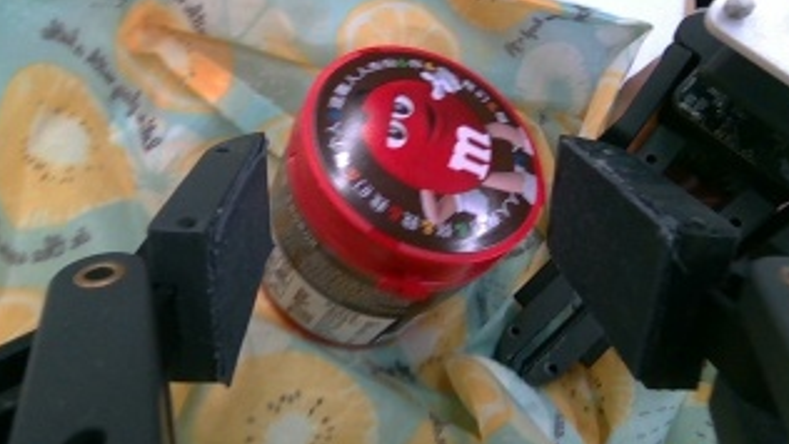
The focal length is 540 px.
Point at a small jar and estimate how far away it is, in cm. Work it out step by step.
Location: (405, 203)
Endpoints: (307, 95), (457, 288)
Span in the image = √((457 − 307)² + (288 − 95)²) = 244 px
Real span ≈ 5.8 cm
Distance = focal length × real span / span in the image = 540 × 5.8 / 244 = 12.8 cm
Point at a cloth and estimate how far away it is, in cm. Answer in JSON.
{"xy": [121, 41], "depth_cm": 16.4}
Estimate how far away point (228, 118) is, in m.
0.176
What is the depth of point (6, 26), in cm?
13.1
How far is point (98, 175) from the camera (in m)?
0.147
